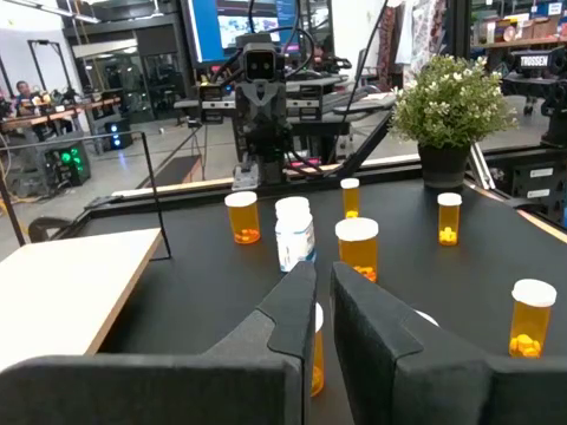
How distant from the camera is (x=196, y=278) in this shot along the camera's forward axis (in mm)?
487

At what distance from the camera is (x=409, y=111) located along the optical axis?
24.52 inches

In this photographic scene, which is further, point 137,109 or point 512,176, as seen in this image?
point 137,109

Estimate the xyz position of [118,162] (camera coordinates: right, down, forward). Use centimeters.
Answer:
(-218.9, -66.5, 508.0)

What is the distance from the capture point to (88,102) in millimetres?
4483

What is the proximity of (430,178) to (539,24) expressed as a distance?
453.5 centimetres

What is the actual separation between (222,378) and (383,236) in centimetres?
51.8

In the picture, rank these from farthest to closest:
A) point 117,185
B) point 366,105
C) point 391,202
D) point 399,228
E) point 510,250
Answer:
point 117,185
point 366,105
point 391,202
point 399,228
point 510,250

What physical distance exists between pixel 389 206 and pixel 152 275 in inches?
15.00

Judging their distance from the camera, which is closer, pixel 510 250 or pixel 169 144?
pixel 510 250

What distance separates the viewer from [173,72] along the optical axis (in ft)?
15.366

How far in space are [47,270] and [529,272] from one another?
1.797 ft

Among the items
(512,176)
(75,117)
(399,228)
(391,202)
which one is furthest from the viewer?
(75,117)

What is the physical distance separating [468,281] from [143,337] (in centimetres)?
34.4

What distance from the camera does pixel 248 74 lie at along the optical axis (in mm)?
576

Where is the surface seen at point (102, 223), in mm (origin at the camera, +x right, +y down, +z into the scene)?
(-337, 21, 709)

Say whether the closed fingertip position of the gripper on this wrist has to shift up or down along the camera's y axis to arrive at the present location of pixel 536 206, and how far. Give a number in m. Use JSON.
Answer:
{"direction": "up", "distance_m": 0.030}

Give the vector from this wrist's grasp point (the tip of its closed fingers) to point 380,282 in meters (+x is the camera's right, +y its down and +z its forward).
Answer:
(0.098, 0.058, 0.316)

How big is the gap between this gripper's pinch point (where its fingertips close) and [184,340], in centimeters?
30.3

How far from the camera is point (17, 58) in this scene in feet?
14.435

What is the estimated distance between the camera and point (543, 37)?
4033mm

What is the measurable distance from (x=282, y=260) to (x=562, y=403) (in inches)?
17.01

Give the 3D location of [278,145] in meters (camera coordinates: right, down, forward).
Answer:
(-0.010, -0.128, 0.739)

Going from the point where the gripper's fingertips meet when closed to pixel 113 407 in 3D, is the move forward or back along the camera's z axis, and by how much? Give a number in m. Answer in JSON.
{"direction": "back", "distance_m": 0.073}

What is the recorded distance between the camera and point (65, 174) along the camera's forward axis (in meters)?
4.459

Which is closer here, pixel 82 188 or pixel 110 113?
pixel 82 188

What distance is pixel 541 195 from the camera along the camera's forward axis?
2.527ft
